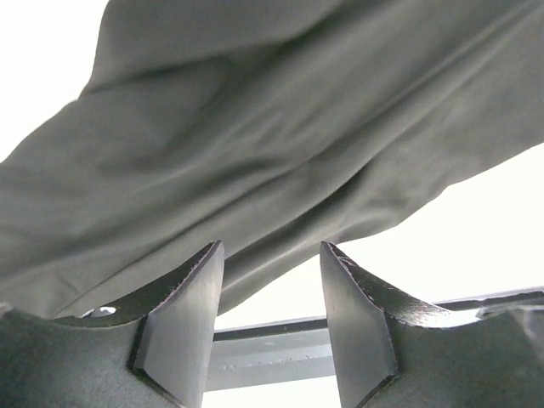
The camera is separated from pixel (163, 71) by fifteen centimetres.
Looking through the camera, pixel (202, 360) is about eleven centimetres away.
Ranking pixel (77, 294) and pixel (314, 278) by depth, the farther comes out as pixel (314, 278).
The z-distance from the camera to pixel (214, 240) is twenty-two centimetres.
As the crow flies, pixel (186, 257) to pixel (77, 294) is nine centimetres.
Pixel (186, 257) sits twenty-three centimetres from the camera.
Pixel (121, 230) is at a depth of twenty-one centimetres.
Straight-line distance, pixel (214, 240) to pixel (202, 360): twelve centimetres.
